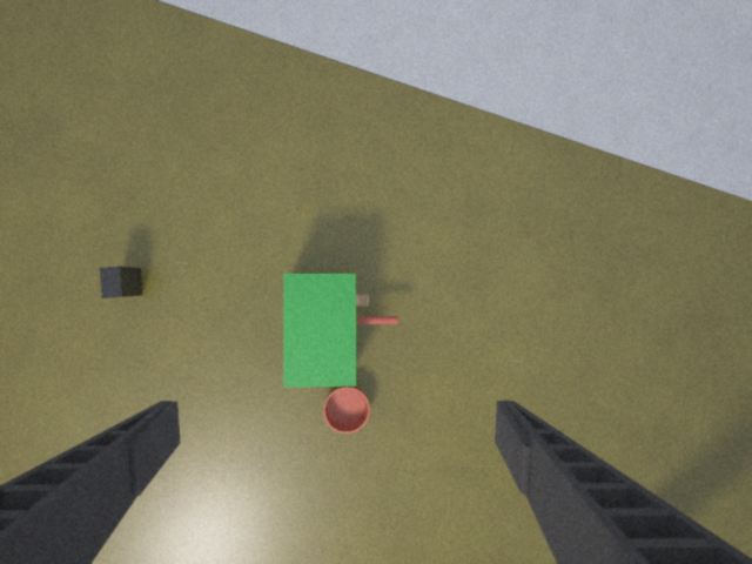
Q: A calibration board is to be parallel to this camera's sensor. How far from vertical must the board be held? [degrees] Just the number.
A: 85
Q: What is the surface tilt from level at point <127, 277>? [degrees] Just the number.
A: 90
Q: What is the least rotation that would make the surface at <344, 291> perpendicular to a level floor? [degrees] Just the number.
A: 90
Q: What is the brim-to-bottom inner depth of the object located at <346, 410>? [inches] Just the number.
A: 0.9
